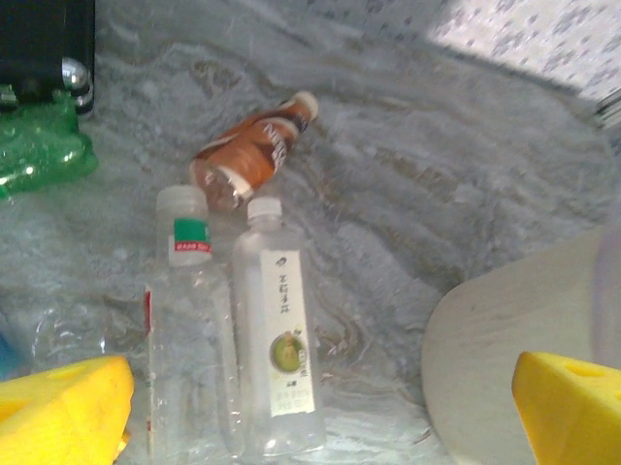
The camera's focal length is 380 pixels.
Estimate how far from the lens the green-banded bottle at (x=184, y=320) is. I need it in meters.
approximately 0.283 meters
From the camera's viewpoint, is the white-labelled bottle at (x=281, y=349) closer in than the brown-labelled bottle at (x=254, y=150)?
yes
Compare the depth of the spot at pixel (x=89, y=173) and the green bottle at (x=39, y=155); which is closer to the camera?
the green bottle at (x=39, y=155)
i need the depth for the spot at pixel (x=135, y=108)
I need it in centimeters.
approximately 36.4 centimeters
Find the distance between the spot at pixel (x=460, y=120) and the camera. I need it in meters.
approximately 0.540 meters
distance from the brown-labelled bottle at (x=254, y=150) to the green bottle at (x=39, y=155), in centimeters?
approximately 16.0 centimeters
